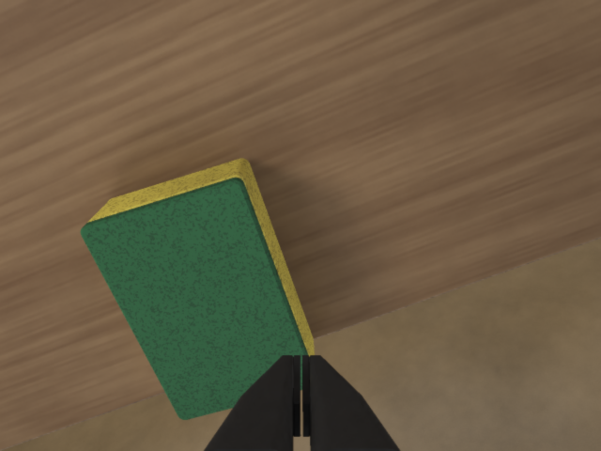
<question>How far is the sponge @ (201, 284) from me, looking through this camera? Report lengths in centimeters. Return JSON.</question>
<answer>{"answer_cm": 20}</answer>
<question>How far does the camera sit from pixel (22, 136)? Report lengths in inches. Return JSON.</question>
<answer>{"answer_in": 8}</answer>
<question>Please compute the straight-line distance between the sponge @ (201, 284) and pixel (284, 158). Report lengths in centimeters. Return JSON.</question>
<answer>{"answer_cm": 7}</answer>
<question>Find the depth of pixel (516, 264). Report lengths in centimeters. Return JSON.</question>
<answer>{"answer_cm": 24}</answer>
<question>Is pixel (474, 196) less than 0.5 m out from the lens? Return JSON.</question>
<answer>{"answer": true}</answer>
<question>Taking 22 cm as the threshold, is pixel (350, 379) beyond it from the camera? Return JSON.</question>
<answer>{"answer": true}</answer>
